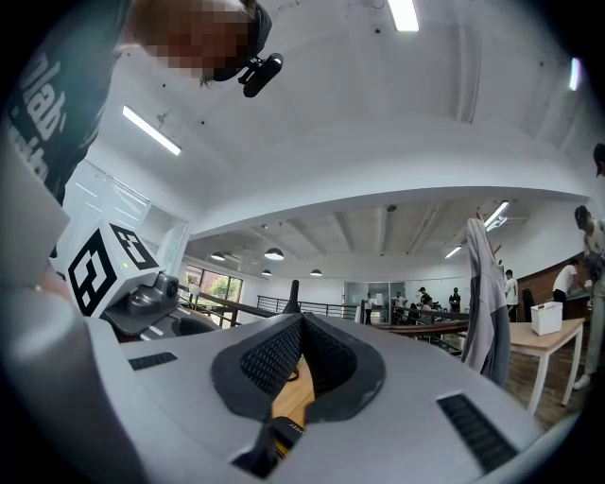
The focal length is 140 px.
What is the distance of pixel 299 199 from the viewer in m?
1.601

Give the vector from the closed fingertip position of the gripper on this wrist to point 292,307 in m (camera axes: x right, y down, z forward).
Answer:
(-0.047, 0.285, 0.599)

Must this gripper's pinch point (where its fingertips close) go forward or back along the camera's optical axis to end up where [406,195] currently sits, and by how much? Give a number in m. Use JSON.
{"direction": "forward", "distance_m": 1.028}

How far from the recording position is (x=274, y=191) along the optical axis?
1.865 meters

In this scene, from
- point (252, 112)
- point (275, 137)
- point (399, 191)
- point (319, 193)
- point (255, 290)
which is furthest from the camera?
point (255, 290)

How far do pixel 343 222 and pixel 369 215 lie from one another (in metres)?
0.783

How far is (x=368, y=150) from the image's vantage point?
1448 millimetres

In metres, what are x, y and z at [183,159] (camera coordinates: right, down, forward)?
(-2.564, -1.801, 2.289)

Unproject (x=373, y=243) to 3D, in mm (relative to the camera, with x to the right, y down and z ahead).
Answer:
(2650, 22, 5034)

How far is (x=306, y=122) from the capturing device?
1927 mm

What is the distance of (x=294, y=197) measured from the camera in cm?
165.3

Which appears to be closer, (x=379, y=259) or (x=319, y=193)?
(x=319, y=193)

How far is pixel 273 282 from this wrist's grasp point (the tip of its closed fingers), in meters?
6.730

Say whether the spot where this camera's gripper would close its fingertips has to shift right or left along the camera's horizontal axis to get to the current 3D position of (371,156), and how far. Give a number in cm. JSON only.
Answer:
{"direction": "right", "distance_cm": 78.2}

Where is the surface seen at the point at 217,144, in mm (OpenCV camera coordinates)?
(-1678, -1949, 2249)

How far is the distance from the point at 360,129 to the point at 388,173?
1.007 meters

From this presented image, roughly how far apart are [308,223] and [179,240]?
3420 millimetres

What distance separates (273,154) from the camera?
89.87 inches

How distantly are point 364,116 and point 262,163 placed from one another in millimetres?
1871

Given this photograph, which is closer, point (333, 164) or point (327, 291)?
point (333, 164)

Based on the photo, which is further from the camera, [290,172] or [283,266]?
[283,266]

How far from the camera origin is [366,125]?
1617mm

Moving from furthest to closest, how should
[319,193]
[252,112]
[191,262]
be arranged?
[191,262] > [252,112] > [319,193]

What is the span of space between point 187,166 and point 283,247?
396.6 centimetres

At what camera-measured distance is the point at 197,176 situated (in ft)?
9.046

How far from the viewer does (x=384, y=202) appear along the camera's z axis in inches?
50.94

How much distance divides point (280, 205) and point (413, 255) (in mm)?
5417
